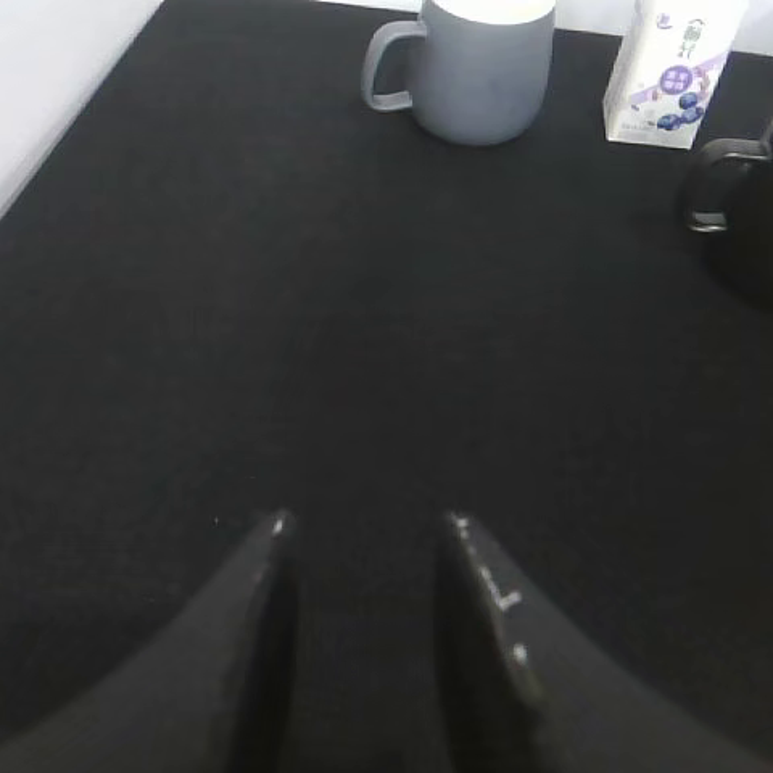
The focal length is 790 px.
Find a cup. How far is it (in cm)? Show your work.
Location: (479, 65)
Endpoints: (363, 72), (548, 72)
Size in pixels = 548 − 363 = 185 px
Actual size ≈ 11.3 cm
Depth = focal length × actual size / size in pixels = 790 × 11.3 / 185 = 48.3 cm
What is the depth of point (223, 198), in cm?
45.5
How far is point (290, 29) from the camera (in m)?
0.596
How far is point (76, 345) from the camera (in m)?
0.374
